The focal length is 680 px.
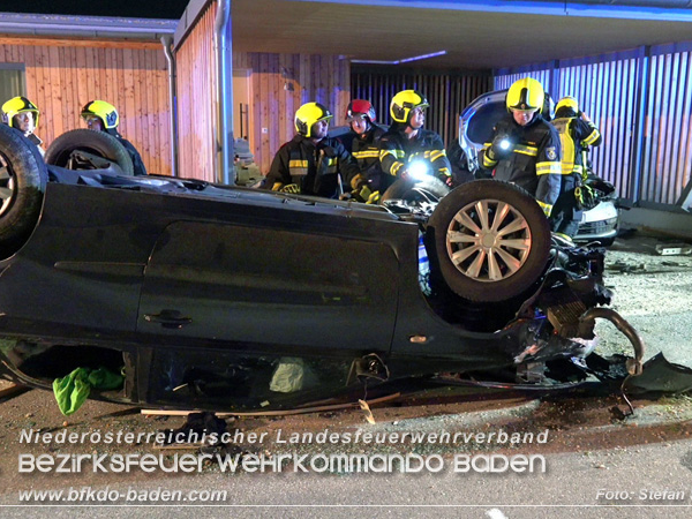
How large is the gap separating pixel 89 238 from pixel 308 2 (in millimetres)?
5002

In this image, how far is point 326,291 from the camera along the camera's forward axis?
323cm

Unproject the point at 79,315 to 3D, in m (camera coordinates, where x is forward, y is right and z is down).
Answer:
(3.03, -1.20, 0.25)

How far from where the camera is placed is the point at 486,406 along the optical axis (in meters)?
4.01

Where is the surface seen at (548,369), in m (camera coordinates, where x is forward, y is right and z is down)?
(4.18, 1.23, 0.67)

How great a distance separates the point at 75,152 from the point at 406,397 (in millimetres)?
2723

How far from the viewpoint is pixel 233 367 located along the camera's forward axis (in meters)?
3.27

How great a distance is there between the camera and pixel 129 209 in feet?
10.00

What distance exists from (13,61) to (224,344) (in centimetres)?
1008

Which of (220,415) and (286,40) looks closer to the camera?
(220,415)

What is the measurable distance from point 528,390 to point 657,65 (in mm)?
9327

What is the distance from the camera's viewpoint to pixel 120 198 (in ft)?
10.0

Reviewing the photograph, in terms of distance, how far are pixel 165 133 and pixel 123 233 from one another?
944cm

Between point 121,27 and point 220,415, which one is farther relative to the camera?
point 121,27

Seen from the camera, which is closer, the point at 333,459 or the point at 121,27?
the point at 333,459

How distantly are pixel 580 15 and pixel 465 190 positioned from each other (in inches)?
214

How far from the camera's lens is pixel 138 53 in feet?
38.0

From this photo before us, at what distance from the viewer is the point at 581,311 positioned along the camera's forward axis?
12.0 feet

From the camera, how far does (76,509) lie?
290cm

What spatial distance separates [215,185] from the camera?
13.4 feet

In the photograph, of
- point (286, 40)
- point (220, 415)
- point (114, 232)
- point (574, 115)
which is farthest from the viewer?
point (286, 40)

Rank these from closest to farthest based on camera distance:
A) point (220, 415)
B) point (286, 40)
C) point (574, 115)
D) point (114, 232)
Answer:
point (114, 232), point (220, 415), point (574, 115), point (286, 40)

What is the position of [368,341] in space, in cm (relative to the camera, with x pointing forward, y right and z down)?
(332, 11, 40)
